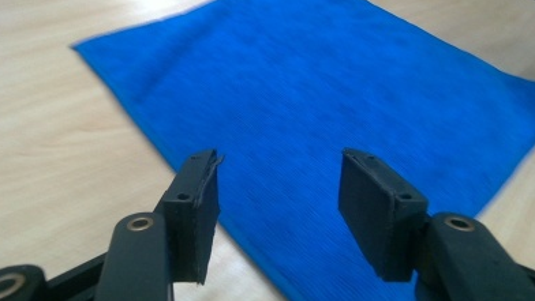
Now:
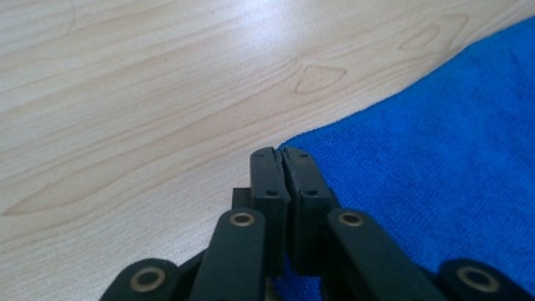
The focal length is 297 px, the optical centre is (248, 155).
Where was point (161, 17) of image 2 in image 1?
[51, 26]
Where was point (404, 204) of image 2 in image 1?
[173, 108]
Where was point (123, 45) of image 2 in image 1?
[21, 41]
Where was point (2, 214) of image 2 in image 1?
out of view
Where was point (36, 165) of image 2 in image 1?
out of view
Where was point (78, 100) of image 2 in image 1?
out of view
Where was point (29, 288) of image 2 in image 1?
out of view
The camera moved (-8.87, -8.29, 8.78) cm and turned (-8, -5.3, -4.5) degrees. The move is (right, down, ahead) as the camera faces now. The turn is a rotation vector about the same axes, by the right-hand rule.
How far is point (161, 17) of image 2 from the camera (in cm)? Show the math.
In image 1: (51, 26)
Lens distortion: small
With the camera's turn undone = (51, 26) rotated by (8, 5.3, 4.5) degrees = (88, -33)
Disparity in x = 88 - 161 = -73 px
Pixels from centre = 88 - 248 = -160 px
Depth = (focal length · move right - pixels from centre · move ahead) / disparity = (297 · (-8.87) - (-160) · 8.78) / (-73) = (-2634.39 - (-1404.8)) / (-73) = -1229.59 / (-73) = 16.8 cm
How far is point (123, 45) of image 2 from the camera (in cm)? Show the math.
In image 1: (21, 41)
Lens distortion: small
With the camera's turn undone = (21, 41) rotated by (8, 5.3, 4.5) degrees = (59, -17)
Disparity in x = 59 - 123 = -64 px
Pixels from centre = 59 - 248 = -189 px
Depth = (focal length · move right - pixels from centre · move ahead) / disparity = (297 · (-8.87) - (-189) · 8.78) / (-64) = (-2634.39 - (-1659.42)) / (-64) = -974.97 / (-64) = 15.2 cm
